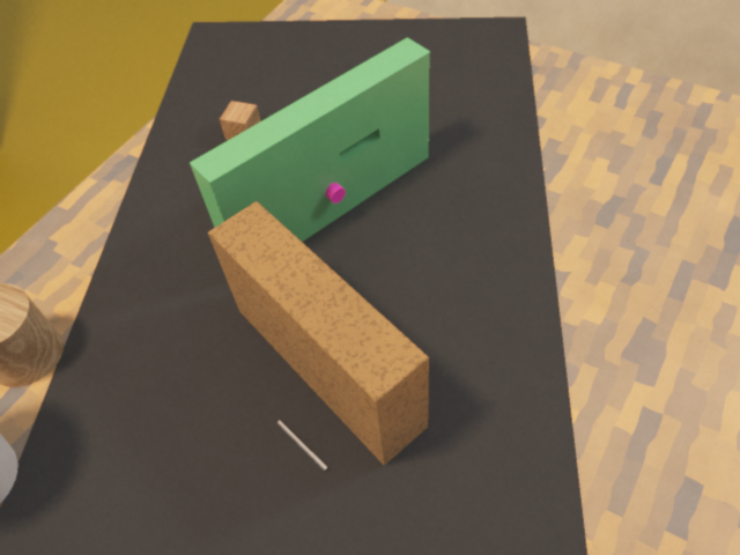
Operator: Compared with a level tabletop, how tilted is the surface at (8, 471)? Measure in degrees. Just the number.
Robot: 83
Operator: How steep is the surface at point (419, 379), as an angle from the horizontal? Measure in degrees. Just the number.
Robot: 90
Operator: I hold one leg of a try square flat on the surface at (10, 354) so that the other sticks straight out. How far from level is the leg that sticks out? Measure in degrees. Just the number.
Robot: 0
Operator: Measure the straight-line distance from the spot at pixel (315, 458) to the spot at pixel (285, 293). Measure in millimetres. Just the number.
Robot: 118
